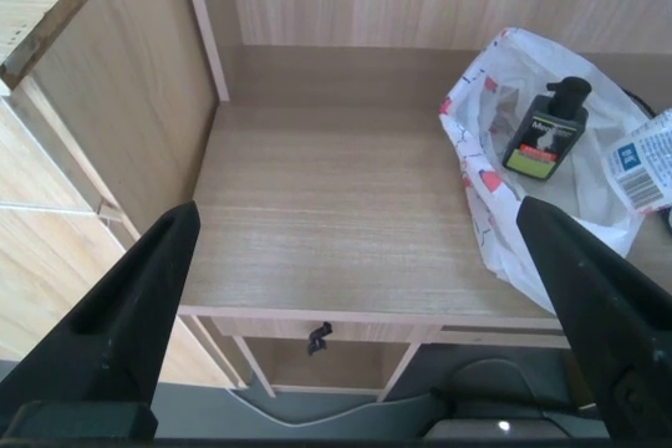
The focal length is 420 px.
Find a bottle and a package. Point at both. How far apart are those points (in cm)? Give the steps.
Bottle: pixel (551, 126), depth ≈ 45.4 cm
Package: pixel (524, 61), depth ≈ 52.5 cm
Offset in the image plane ≈ 10.2 cm
Depth offset = 52.5 - 45.4 = 7.1 cm
Total distance = √(offset in the image plane² + depth offset²) = √(10.2² + 7.1²) = 12.4 cm
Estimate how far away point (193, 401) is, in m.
1.025
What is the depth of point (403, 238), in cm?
47.4
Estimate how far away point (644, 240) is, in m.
0.479
